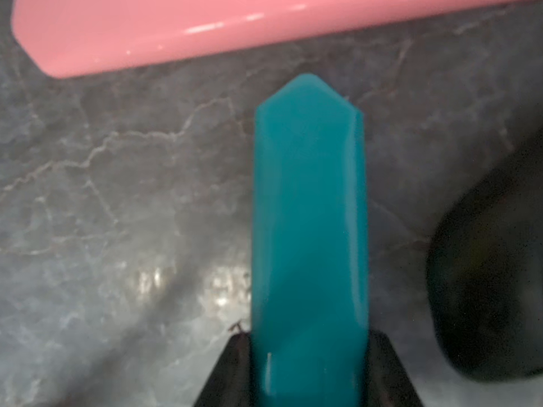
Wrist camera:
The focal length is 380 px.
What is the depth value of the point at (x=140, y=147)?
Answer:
About 4.0 in
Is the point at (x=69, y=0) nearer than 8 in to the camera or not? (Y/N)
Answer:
Y
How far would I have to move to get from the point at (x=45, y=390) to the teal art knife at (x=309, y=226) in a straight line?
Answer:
About 4.1 in
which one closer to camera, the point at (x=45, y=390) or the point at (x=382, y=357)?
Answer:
The point at (x=382, y=357)
